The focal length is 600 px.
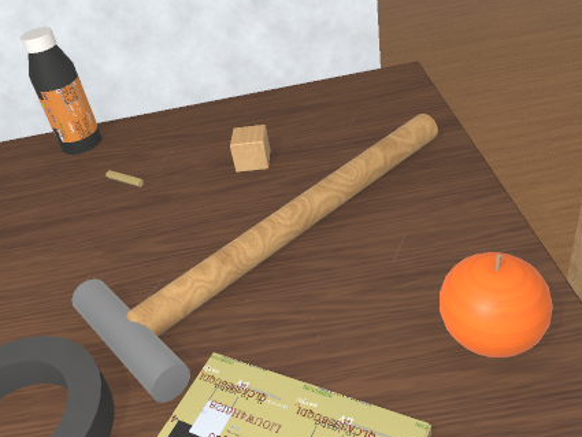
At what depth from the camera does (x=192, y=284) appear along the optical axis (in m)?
0.405

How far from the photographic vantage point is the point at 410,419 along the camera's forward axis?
32.1 cm

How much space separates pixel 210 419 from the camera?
33.7 cm

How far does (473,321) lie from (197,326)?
7.08 inches

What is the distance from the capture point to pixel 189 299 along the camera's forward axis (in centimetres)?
40.2

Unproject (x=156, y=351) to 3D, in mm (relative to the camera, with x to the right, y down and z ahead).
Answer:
(-81, 81, 361)

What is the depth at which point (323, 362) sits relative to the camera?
0.371 metres

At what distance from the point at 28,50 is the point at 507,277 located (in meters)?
0.467

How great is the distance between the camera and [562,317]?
373 millimetres

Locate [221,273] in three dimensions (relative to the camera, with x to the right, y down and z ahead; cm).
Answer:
(-4.9, 3.8, 41.5)

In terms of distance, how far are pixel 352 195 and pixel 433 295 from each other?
0.115 meters

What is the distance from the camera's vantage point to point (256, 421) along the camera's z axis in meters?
0.333

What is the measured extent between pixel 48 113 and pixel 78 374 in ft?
1.066

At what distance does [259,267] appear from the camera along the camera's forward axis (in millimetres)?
444

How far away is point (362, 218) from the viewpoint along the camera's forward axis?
47.1cm

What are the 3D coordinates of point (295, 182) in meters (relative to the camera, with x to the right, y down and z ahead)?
(0.003, -0.031, 0.520)
